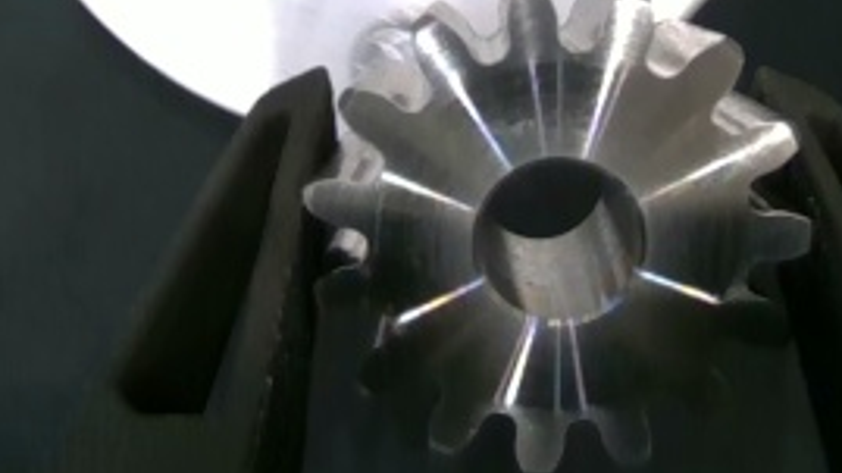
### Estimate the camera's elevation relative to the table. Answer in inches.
roughly 7.1 inches

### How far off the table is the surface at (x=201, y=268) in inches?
roughly 3.8 inches

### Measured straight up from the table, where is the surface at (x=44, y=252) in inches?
roughly 0.0 inches

